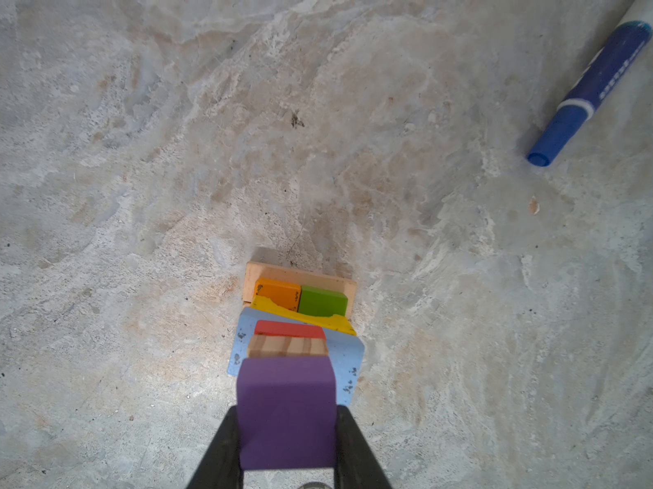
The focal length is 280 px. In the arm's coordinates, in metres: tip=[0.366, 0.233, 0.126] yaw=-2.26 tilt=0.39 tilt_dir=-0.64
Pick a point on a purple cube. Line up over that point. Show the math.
Purple cube: at (287, 409)
Going straight down, the gripper lands at: (285, 423)
Gap right in the picture ≈ 0.000 m
Gap up in the picture ≈ 0.011 m
Picture right, in the arm's axes = (cos(yaw), sin(yaw)) = (cos(-2.26), sin(-2.26)) = (-0.636, -0.772)
Picture up, in the arm's axes = (-sin(yaw), cos(yaw)) = (0.772, -0.636)
Move = gap right × picture right + gap up × picture up = 0.000 × (-0.636, -0.772) + 0.011 × (0.772, -0.636) = (0.008, -0.007) m
New position = tip + move = (0.366, 0.233) + (0.008, -0.007) = (0.374, 0.226) m
Length of the move = √(0.008² + (-0.007)²) = 0.011 m
Already lined up (within 0.02 m)? 0.011 < 0.02, so yes
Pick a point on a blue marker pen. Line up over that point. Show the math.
Blue marker pen: at (600, 80)
Going straight down, the gripper lands at: (285, 423)
Gap right in the picture ≈ 0.190 m
Gap up in the picture ≈ 0.150 m
Picture right, in the arm's axes = (cos(yaw), sin(yaw)) = (cos(-2.26), sin(-2.26)) = (-0.636, -0.772)
Picture up, in the arm's axes = (-sin(yaw), cos(yaw)) = (0.772, -0.636)
Move = gap right × picture right + gap up × picture up = 0.190 × (-0.636, -0.772) + 0.150 × (0.772, -0.636) = (-0.005, -0.242) m
New position = tip + move = (0.366, 0.233) + (-0.005, -0.242) = (0.361, -0.009) m
Length of the move = √((-0.005)² + (-0.242)²) = 0.242 m
Already lined up (within 0.02 m)? 0.242 ≥ 0.02, so no
